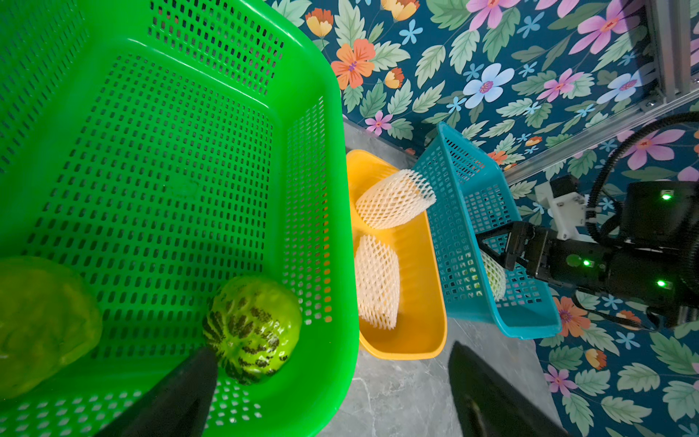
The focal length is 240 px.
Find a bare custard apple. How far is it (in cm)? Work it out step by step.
Location: (253, 329)
Endpoints: (213, 299), (290, 355)
Size in the image = √((290 - 213)² + (355 - 299)²) = 95 px
Physical size ≈ 6.9 cm
Distance = focal length × physical size / size in the image = 240 × 6.9 / 95 = 17.4 cm
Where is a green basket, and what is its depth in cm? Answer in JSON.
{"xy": [159, 159], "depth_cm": 23.7}
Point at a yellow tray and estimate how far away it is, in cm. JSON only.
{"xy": [415, 337], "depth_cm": 31.5}
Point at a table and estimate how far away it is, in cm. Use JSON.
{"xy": [397, 400], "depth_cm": 30.4}
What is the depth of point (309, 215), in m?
0.25
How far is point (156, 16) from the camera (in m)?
0.25
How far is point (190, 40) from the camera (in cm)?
27.6
